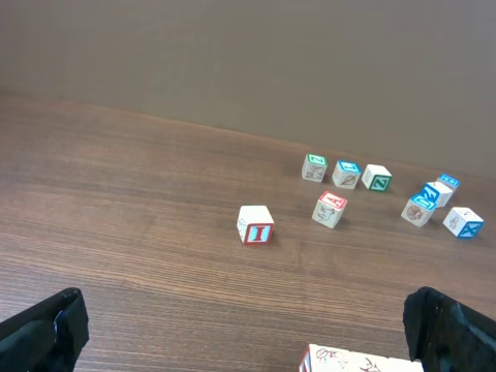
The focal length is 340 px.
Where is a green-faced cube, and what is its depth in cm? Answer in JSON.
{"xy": [376, 179], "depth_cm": 51.3}
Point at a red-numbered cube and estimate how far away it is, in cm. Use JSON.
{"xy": [254, 220], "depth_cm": 35.1}
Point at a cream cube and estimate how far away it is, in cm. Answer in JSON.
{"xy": [330, 207], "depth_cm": 40.7}
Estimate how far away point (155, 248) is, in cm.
33.0
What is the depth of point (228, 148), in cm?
55.3
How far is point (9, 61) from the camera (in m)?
0.571
